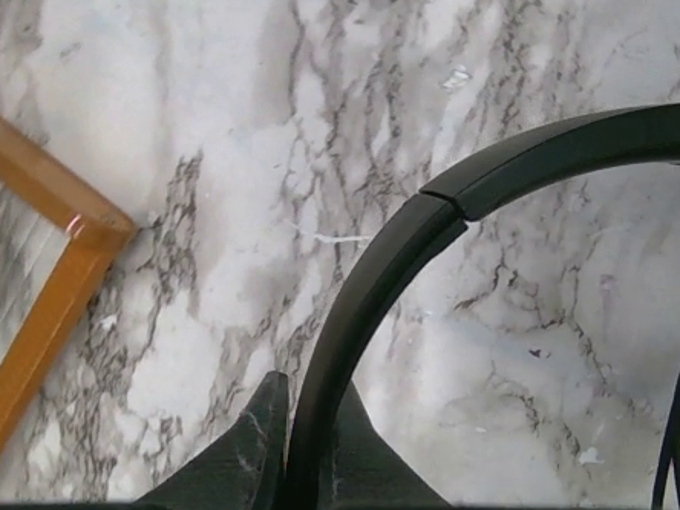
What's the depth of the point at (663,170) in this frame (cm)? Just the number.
25
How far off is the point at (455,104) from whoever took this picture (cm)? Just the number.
27
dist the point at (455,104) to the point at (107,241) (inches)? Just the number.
6
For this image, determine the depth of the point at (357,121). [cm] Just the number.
28
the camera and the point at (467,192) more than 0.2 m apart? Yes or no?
No
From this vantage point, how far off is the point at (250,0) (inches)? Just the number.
12
